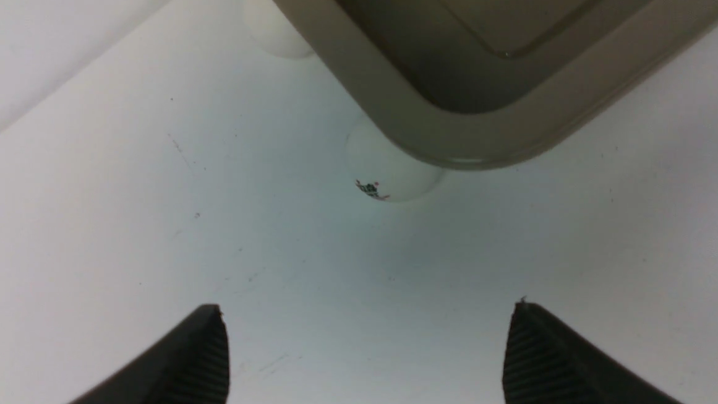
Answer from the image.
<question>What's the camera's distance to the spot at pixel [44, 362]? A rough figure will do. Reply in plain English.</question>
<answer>Looking through the camera, the spot at pixel [44, 362] is about 10 in away.</answer>
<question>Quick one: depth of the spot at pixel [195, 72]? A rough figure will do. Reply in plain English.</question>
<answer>The spot at pixel [195, 72] is at a depth of 12 in.</answer>
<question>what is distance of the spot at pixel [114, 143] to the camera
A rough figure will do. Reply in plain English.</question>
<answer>The z-distance from the camera to the spot at pixel [114, 143] is 12 in.</answer>
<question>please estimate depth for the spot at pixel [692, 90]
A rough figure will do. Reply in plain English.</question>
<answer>The spot at pixel [692, 90] appears at a camera distance of 9 in.</answer>
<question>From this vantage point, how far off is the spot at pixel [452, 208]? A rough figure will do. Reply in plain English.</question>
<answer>The range from the camera to the spot at pixel [452, 208] is 9 in.</answer>
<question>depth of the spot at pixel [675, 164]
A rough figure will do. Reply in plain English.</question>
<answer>The estimated depth of the spot at pixel [675, 164] from the camera is 9 in.</answer>
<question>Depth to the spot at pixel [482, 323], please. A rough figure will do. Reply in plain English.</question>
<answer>The camera sees the spot at pixel [482, 323] at a depth of 9 in.</answer>
